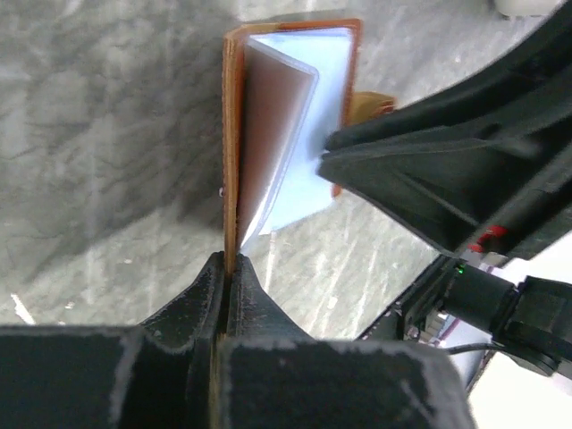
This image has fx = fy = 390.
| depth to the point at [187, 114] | 16 centimeters |
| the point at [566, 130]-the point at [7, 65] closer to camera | the point at [7, 65] |
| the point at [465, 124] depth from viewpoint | 17 centimeters |
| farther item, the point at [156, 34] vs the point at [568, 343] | the point at [568, 343] |
